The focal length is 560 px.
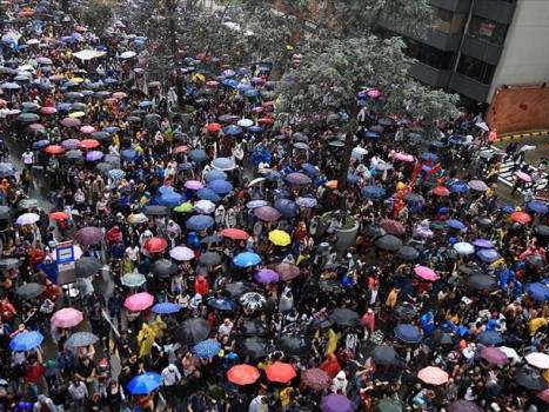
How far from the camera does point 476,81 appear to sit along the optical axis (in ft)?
116

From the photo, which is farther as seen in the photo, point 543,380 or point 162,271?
point 162,271

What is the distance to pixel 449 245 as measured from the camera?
19.4 meters

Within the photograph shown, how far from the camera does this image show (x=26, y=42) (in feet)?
124

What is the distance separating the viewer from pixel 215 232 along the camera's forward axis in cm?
1917

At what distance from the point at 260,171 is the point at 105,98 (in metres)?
11.3

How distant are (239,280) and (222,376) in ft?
13.5

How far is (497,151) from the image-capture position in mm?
29442

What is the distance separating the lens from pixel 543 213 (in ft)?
79.5

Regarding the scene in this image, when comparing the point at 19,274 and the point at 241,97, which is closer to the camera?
the point at 19,274

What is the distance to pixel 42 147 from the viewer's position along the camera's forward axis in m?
23.3

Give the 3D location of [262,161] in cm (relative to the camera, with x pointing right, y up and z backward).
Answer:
(-51, 193, -2461)

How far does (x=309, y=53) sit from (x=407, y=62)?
387 cm

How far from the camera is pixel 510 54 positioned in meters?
33.9

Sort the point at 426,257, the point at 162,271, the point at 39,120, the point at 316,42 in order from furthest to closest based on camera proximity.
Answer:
the point at 39,120 → the point at 316,42 → the point at 426,257 → the point at 162,271

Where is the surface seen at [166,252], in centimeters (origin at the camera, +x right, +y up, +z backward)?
(-352, -151, -1845)

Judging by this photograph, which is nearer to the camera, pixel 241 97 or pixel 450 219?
pixel 450 219

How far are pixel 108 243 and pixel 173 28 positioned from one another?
16.1m

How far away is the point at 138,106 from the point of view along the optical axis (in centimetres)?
2961

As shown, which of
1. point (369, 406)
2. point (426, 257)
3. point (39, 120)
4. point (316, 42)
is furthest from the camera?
point (39, 120)

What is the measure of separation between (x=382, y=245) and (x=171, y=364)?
27.3 feet

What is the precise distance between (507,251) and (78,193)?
15.6m

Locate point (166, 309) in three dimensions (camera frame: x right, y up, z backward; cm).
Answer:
(-272, -259, -1424)
